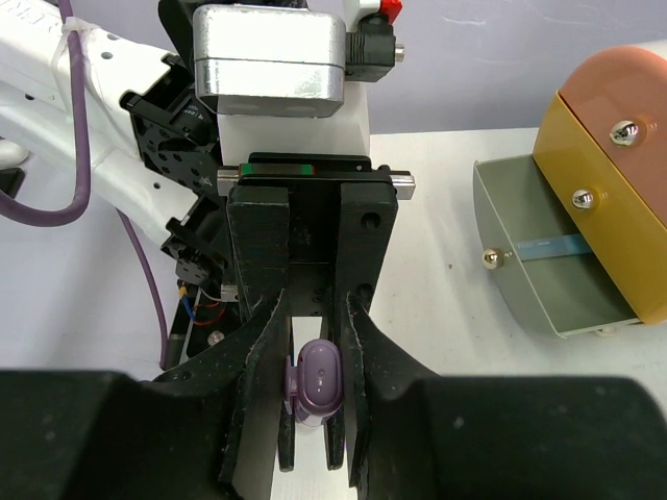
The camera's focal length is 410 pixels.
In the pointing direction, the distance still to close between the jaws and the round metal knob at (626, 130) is 18.2 cm.
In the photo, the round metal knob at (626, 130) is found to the right of the gripper.
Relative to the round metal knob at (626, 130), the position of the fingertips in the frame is lower.
